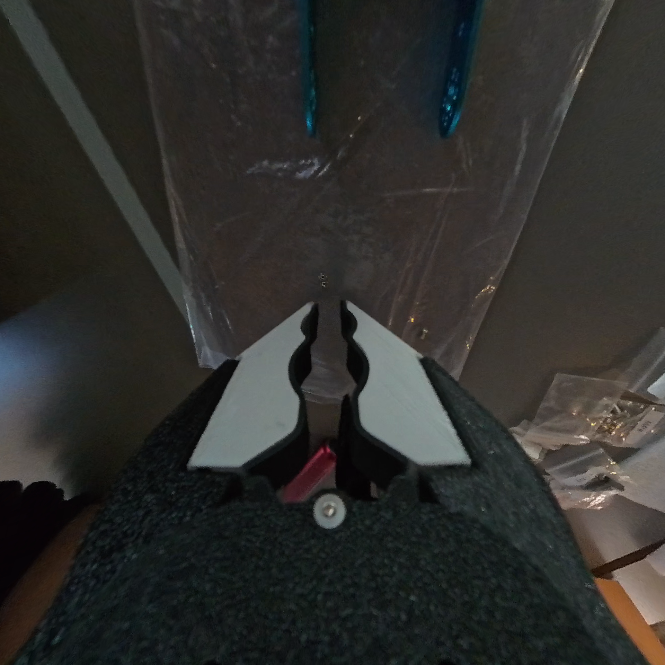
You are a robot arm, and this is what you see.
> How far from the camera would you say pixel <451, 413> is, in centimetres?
The depth is 7.5 cm.
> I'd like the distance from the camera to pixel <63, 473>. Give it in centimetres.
25.8 cm.
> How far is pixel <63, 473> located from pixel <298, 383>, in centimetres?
It's about 30.4 cm.
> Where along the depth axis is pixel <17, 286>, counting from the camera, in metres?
Maybe 0.168 m.
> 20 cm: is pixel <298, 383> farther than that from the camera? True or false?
False
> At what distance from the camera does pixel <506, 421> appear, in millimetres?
Maybe 200 mm.
